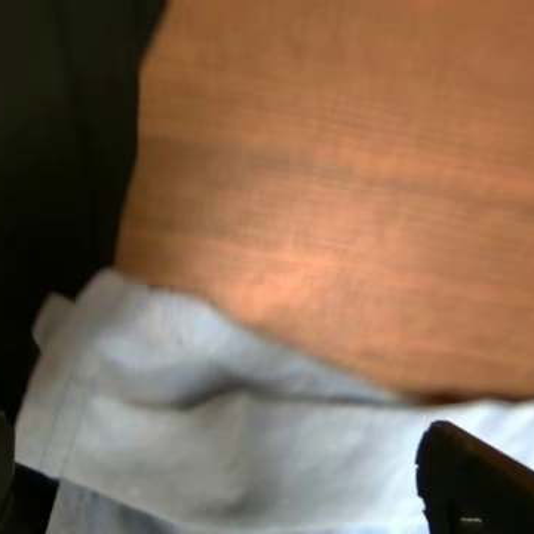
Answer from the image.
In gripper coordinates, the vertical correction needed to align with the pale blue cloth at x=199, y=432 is 4 centimeters down.
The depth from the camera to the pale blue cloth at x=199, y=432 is 15 centimeters.
